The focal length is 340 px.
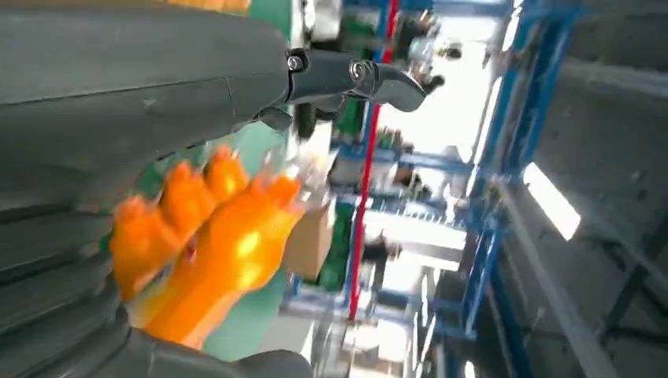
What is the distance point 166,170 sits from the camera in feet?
1.434

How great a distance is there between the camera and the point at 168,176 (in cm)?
43.1

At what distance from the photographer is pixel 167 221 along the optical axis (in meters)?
0.422

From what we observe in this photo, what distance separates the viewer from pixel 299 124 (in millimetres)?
939

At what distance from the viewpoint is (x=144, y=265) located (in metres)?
0.358

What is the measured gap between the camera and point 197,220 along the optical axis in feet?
1.434

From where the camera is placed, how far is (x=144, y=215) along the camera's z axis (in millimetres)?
359

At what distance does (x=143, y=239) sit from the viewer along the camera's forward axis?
1.164 ft
